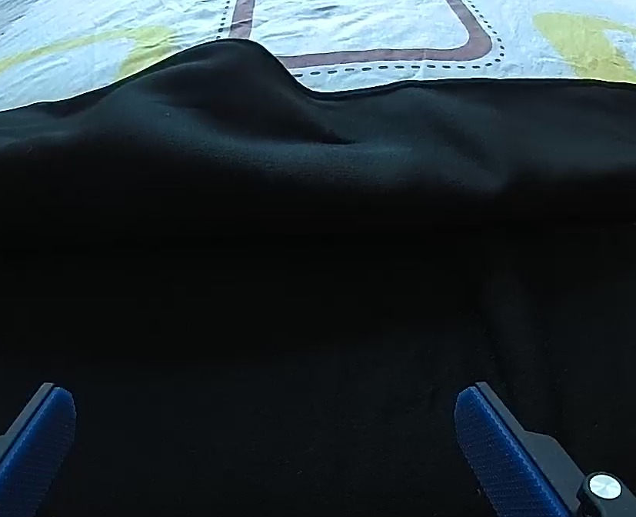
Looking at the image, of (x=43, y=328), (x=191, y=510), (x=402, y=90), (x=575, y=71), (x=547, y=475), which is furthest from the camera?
(x=575, y=71)

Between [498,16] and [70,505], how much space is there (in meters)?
0.45

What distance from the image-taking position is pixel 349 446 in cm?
14.2

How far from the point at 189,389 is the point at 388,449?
70mm

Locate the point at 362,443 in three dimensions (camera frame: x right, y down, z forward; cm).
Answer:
(1.5, 5.9, 14.3)

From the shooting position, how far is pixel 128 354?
0.530 ft

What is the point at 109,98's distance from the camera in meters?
0.20

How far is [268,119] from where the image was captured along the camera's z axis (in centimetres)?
21.1

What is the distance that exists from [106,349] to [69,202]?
0.210 ft

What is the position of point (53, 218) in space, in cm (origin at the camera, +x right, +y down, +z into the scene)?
(-11.2, -1.7, 17.7)

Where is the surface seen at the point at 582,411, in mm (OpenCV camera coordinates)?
(98, 55, 146)

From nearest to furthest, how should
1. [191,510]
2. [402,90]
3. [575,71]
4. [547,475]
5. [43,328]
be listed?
1. [547,475]
2. [191,510]
3. [43,328]
4. [402,90]
5. [575,71]

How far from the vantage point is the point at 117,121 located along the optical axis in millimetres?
182

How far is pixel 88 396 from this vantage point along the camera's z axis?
0.494 feet

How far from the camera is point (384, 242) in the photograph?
189mm

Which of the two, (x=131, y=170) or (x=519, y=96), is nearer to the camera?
(x=131, y=170)

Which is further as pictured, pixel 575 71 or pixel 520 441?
pixel 575 71

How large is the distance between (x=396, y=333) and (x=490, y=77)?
0.21 m

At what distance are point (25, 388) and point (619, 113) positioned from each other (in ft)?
1.23

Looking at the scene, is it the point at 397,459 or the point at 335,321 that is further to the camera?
the point at 335,321

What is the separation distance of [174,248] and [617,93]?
1.066 feet

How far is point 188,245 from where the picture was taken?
18.8 cm

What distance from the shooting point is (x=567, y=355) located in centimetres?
16.0
